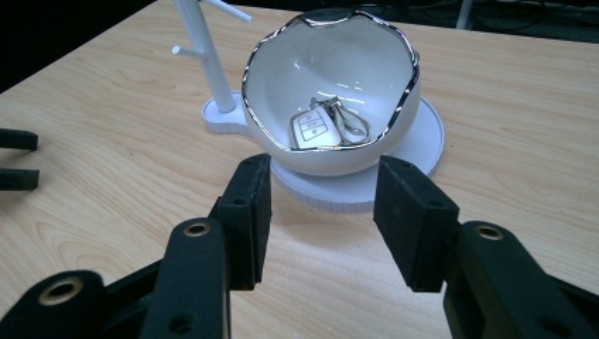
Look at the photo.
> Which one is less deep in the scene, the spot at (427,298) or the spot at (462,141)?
The spot at (427,298).
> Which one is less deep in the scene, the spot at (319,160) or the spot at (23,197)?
The spot at (319,160).
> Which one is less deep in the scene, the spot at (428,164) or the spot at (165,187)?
The spot at (428,164).
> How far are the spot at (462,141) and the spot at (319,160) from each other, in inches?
Around 6.2 inches.
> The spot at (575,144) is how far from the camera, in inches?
The camera is 10.4 inches from the spot at (575,144).
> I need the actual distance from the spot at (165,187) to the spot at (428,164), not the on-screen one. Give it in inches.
About 9.7 inches, straight-line.
